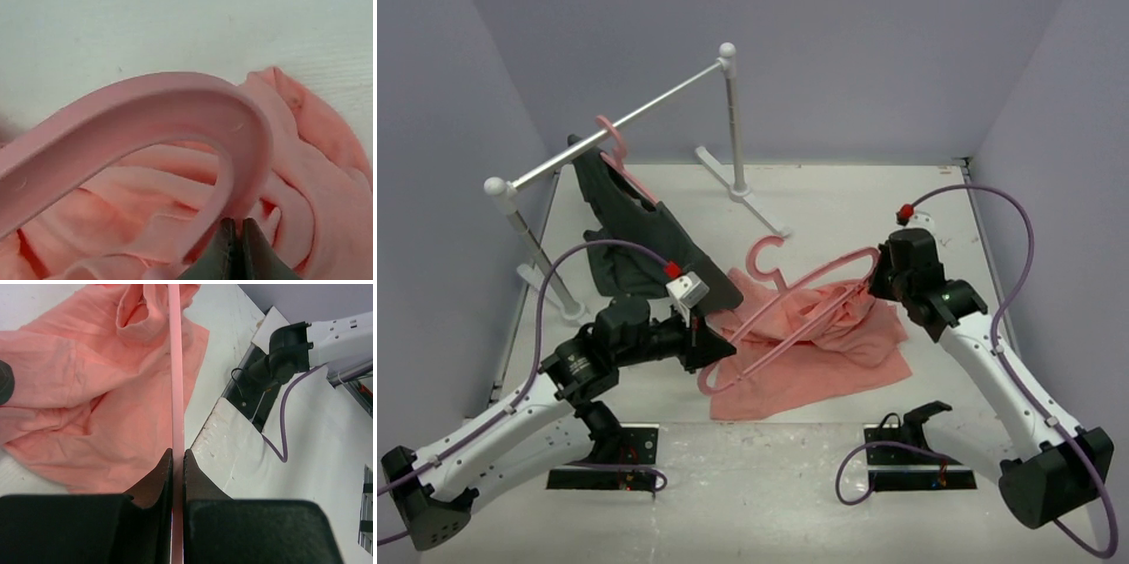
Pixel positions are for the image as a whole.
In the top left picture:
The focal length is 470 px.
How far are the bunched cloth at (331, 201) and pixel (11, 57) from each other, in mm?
~264 millimetres
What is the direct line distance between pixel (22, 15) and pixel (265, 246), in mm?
~322 millimetres
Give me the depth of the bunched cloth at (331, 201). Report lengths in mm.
~267 millimetres
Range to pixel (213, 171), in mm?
~291 millimetres
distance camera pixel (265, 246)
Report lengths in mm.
~115 millimetres
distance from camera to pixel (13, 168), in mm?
~105 millimetres
